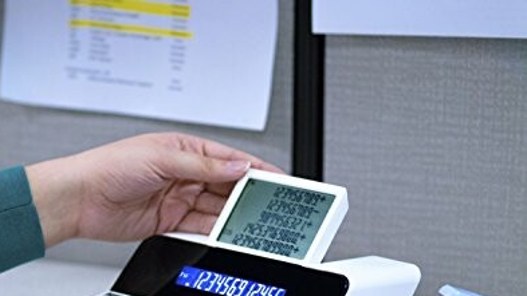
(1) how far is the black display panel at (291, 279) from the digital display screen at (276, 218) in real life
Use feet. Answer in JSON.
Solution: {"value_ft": 0.2}
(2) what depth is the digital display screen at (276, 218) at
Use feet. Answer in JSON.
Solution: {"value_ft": 4.7}
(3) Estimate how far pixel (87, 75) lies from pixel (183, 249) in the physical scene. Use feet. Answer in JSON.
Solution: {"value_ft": 0.8}
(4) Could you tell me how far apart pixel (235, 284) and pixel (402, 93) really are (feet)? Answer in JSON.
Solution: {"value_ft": 0.8}
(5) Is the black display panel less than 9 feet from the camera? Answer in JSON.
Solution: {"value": true}
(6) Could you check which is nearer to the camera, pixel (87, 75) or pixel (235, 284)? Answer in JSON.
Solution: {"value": "pixel (235, 284)"}
